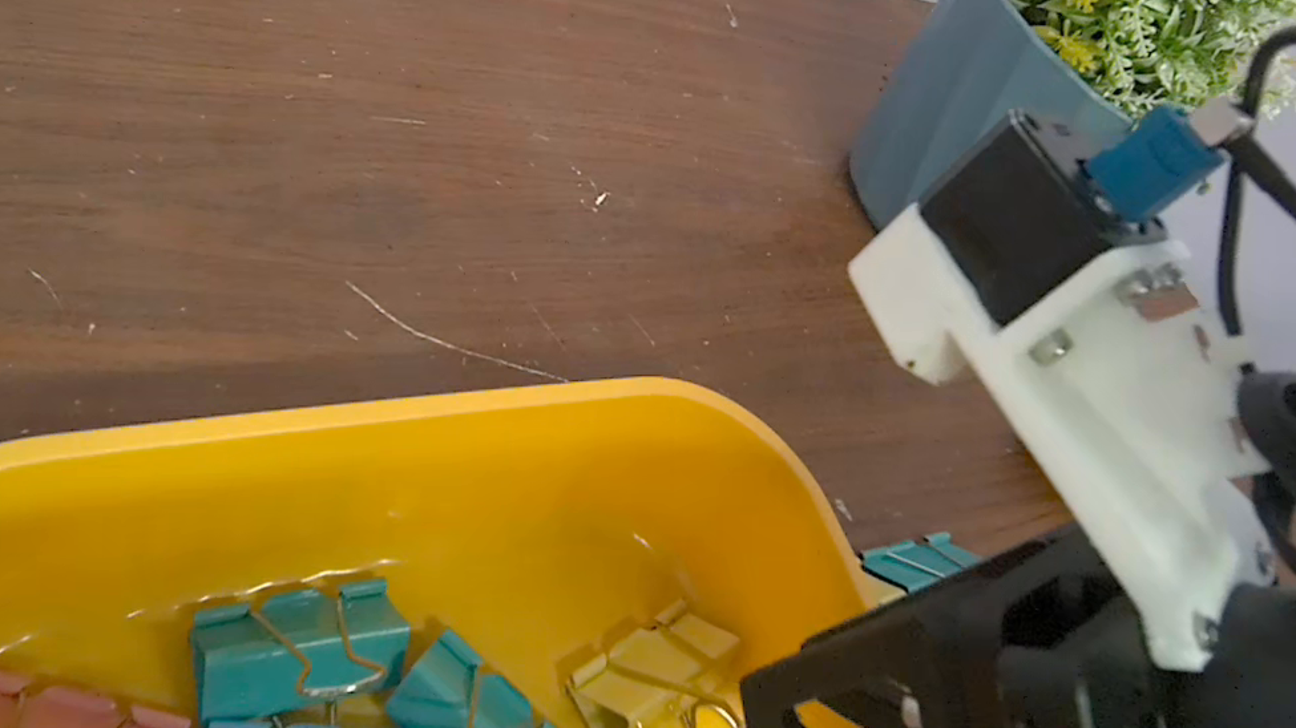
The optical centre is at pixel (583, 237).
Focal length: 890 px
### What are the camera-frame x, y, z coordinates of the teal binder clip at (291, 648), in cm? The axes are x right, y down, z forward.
[-7.7, 8.0, 23.1]

